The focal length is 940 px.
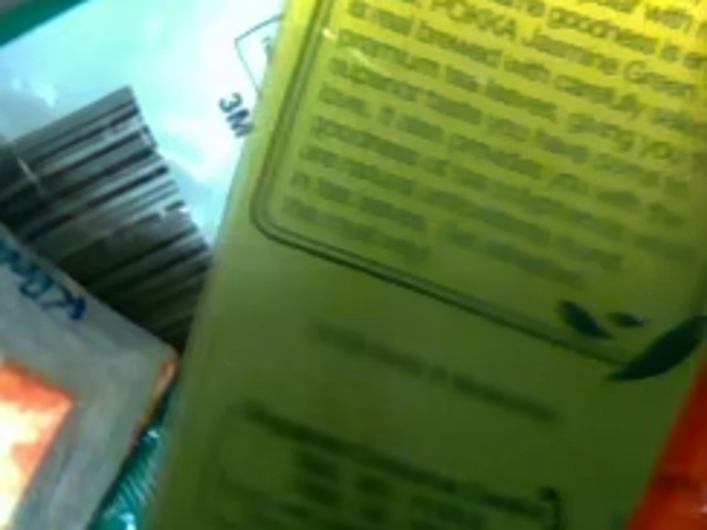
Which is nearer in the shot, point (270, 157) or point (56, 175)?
point (270, 157)

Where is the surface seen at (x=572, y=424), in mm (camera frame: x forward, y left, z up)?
(69, -17, -12)

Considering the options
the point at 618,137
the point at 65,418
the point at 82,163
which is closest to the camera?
the point at 618,137

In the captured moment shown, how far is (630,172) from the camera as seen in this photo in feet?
0.21

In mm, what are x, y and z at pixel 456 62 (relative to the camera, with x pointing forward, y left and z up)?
(66, -7, 14)

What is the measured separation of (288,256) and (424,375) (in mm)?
13

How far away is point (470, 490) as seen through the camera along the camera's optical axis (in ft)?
0.23

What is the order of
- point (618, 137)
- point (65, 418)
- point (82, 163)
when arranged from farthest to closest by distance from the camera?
point (82, 163), point (65, 418), point (618, 137)

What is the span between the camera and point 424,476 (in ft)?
0.23

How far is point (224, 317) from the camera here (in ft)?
0.23

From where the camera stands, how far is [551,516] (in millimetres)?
71

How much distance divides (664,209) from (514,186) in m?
0.01

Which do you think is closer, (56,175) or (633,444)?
(633,444)

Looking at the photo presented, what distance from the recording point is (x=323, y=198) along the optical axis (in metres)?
0.07

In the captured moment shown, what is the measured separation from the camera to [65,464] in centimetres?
11.1

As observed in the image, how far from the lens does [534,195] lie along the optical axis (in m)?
0.07

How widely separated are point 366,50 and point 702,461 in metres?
0.06

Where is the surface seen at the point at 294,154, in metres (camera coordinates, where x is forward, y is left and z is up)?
(0.068, 0.004, 0.008)

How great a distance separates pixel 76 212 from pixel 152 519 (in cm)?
6.3

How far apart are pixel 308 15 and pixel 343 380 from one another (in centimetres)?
2.6

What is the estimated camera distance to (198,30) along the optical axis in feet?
0.40

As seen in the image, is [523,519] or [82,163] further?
[82,163]
